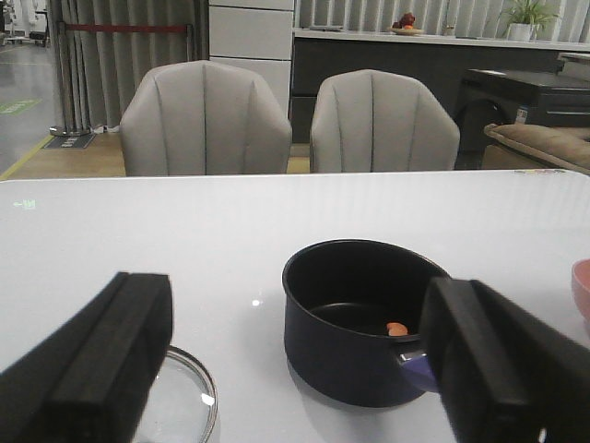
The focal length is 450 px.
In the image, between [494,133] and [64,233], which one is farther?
[494,133]

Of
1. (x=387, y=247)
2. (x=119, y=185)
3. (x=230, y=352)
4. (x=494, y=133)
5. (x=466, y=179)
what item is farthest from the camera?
(x=494, y=133)

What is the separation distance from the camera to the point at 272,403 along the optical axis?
40.6 centimetres

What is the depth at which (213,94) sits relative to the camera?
54.34 inches

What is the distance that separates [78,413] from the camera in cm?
7.0

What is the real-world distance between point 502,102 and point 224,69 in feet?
4.581

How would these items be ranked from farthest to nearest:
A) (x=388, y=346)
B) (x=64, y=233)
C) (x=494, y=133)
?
(x=494, y=133) → (x=64, y=233) → (x=388, y=346)

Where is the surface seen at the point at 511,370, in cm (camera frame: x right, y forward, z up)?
(3.8, 8.0, -3.0)

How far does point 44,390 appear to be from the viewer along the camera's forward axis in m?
0.070

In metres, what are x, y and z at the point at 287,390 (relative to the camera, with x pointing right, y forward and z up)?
(-0.008, 0.421, -0.176)

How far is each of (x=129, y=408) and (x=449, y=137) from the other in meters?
1.430

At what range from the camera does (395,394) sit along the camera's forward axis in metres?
0.392

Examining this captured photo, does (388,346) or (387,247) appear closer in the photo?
(388,346)

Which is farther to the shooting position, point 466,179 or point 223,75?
point 223,75

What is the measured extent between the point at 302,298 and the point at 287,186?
0.421 metres

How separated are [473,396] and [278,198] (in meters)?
0.763

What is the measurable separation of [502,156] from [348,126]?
2.619 feet

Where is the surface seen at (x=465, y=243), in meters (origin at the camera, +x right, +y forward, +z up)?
(0.269, 0.721, -0.067)

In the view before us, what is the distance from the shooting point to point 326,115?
4.461 feet

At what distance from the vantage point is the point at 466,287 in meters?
0.101

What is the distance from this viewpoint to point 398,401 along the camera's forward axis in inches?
15.80

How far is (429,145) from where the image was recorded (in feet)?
4.702

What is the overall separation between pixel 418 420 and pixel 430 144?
114.3 cm
